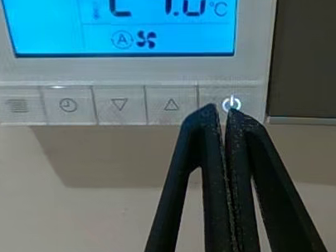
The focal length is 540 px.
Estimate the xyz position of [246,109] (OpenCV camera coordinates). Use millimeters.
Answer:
(24, -5, 168)

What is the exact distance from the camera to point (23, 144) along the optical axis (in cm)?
20.6

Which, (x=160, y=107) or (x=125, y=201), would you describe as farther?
(x=125, y=201)

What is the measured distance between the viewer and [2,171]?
0.21m

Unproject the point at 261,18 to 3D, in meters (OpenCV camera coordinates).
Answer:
(0.026, -0.030, 0.152)

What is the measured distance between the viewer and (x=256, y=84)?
0.16 metres

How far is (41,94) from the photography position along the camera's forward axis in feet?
0.56

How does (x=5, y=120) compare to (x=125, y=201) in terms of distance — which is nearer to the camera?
(x=5, y=120)

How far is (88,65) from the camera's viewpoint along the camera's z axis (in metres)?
0.17

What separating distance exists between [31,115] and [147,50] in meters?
0.04

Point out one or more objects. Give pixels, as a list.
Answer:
- lit power button [232,104]

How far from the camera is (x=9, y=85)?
169 mm

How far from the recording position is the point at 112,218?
229 millimetres

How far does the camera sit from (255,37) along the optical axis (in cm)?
15.5

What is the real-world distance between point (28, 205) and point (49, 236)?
0.066 feet

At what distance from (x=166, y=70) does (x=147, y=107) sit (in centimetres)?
1.5
